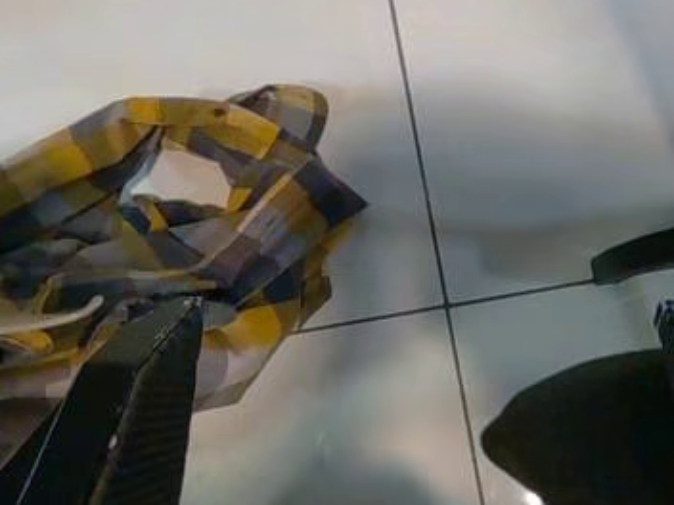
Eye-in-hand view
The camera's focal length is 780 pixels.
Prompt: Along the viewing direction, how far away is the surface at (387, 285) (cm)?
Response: 73

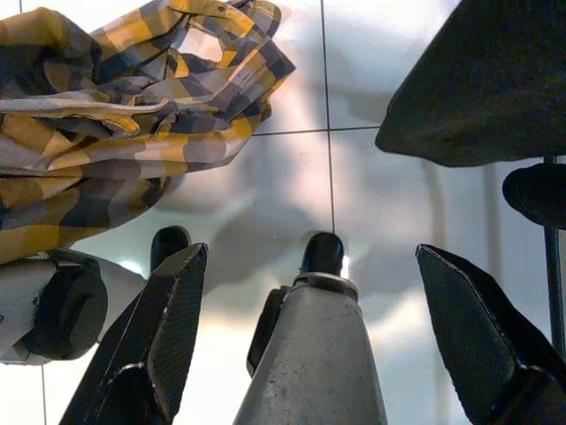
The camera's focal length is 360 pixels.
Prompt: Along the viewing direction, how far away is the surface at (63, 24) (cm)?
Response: 39

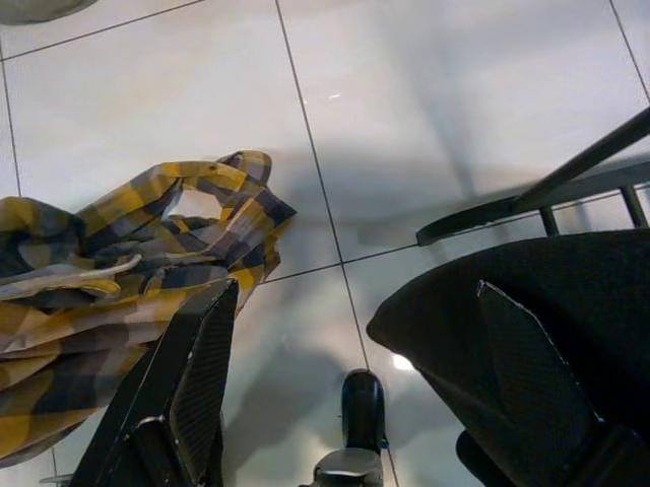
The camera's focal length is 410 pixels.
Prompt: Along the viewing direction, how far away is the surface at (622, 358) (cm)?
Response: 8

